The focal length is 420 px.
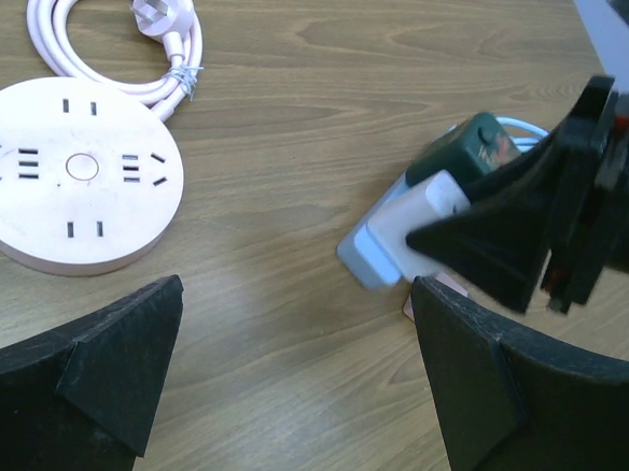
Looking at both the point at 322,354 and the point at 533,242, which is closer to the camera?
the point at 533,242

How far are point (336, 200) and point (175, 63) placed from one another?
0.143 metres

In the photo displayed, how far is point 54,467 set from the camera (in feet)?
0.254

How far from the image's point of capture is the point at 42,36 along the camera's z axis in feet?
0.769

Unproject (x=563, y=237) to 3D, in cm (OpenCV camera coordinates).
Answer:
(10.7, 0.1, 18.0)

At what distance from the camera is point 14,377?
0.067m

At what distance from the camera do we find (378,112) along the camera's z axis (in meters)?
0.368

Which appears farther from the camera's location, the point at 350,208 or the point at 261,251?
the point at 350,208

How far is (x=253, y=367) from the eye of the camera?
0.253 m

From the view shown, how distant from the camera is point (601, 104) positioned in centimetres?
19.7

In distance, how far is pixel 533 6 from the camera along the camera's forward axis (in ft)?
1.899

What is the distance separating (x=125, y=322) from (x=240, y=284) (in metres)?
0.158

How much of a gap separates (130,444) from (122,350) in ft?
0.087

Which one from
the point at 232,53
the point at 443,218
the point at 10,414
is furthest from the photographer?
the point at 232,53

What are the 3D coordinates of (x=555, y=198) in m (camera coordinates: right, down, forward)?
(0.105, -0.016, 0.183)

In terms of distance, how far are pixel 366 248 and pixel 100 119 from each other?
0.578ft

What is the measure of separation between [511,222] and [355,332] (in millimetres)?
135

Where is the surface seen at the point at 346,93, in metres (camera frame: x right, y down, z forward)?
(0.027, -0.120, 0.355)

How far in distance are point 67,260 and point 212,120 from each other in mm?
135

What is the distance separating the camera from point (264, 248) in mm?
278

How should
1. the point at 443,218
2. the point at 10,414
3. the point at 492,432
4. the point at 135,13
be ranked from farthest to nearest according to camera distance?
the point at 135,13 → the point at 443,218 → the point at 492,432 → the point at 10,414

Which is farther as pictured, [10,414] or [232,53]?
[232,53]

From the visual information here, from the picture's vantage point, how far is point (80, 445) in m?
0.085
